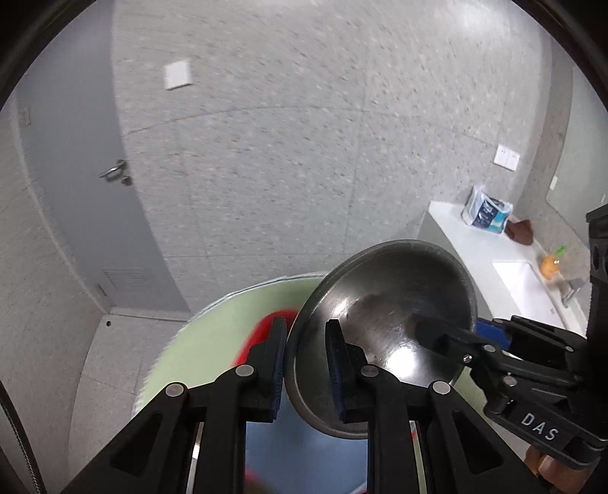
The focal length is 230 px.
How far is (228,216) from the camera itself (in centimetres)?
90.7

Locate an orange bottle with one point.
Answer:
(550, 264)

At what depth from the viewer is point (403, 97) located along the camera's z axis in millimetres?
584

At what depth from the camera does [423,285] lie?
0.144m

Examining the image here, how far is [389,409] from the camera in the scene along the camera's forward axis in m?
0.062

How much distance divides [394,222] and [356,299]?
0.881 metres

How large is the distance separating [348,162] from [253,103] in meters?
0.383

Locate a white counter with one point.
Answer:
(464, 243)

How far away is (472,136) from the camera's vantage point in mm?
642

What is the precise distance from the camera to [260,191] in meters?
0.838

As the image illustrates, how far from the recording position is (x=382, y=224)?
93.8 centimetres

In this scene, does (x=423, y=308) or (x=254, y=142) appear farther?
(x=254, y=142)

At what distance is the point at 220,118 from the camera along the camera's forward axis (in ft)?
2.090

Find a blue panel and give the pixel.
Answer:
[300,456]

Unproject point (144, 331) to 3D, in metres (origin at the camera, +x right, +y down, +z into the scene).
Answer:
(-1.085, 0.466, 1.275)

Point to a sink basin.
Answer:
[526,289]

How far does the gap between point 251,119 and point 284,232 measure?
0.470 meters

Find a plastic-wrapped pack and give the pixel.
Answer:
(486, 211)

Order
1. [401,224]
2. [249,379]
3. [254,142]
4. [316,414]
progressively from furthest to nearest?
[401,224]
[254,142]
[316,414]
[249,379]

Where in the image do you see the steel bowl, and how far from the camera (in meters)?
[384,334], 0.150 meters

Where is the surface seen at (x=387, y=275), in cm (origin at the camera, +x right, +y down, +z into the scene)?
(5.2, 0.8, 14.3)

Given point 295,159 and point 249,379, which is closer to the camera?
point 249,379

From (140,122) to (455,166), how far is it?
3.996 ft
